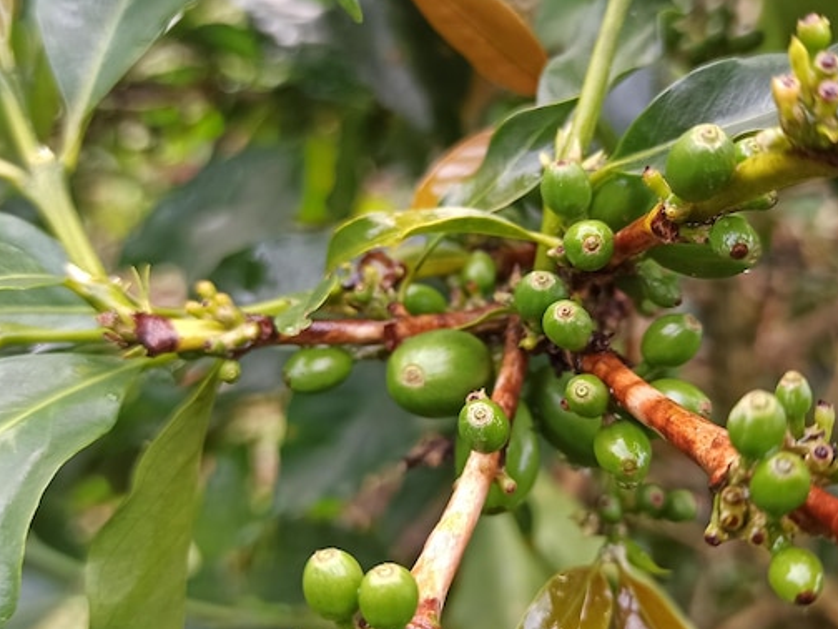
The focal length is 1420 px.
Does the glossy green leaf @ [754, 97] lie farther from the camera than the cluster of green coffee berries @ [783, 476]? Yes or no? Yes.
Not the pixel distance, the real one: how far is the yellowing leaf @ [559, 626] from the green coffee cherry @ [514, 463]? 2.4cm.
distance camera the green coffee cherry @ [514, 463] 20.6cm.
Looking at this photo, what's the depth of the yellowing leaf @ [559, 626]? 20.4cm.
